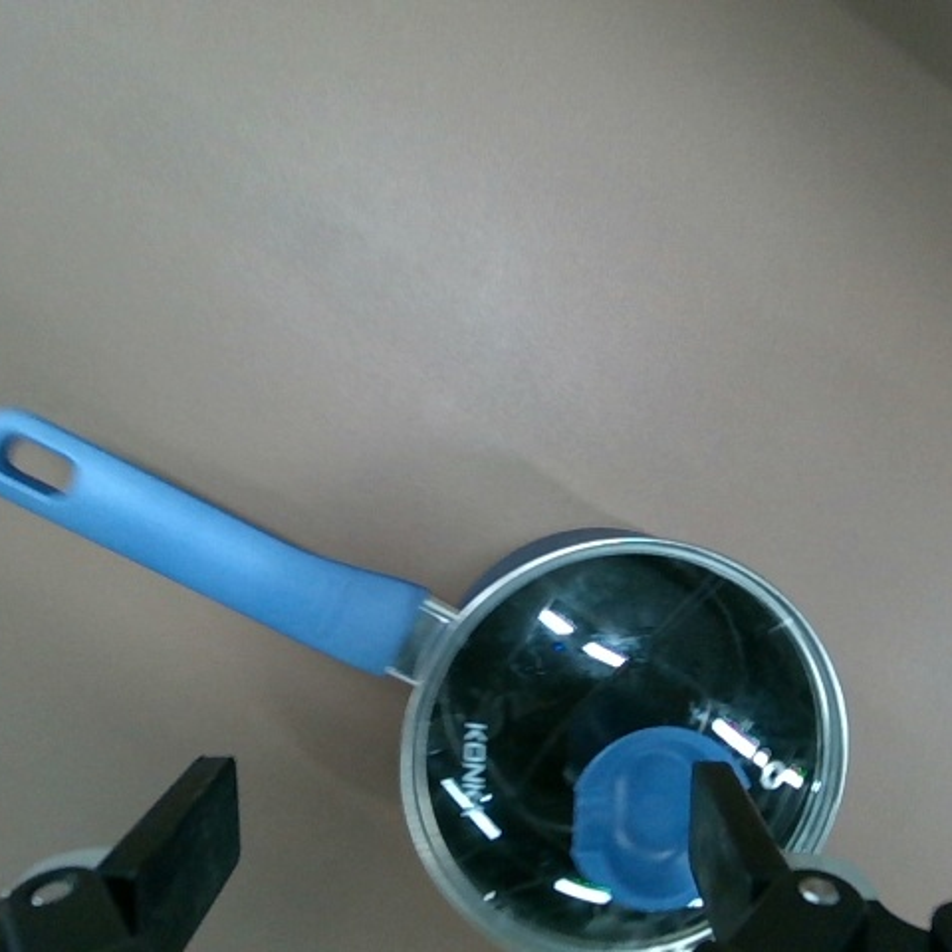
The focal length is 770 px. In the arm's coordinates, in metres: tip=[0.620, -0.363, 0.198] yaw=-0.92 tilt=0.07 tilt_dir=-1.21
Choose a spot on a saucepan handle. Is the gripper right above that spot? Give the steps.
Saucepan handle: at (193, 556)
Spot straight below the gripper: (465, 619)
Error right in the image ≈ -0.094 m
Error up in the image ≈ 0.028 m
Image right, in the arm's axes = (cos(yaw), sin(yaw)) = (cos(-0.92), sin(-0.92)) = (0.606, -0.796)
Image up, in the arm's axes = (-sin(yaw), cos(yaw)) = (0.796, 0.606)
Move = error right × image right + error up × image up = -0.094 × (0.606, -0.796) + 0.028 × (0.796, 0.606) = (-0.035, 0.092) m
Target = tip + move = (0.620, -0.363) + (-0.035, 0.092) = (0.585, -0.271) m
Length of the move = √((-0.035)² + 0.092²) = 0.098 m
Lined up (within 0.02 m)? 0.098 ≥ 0.02, so no
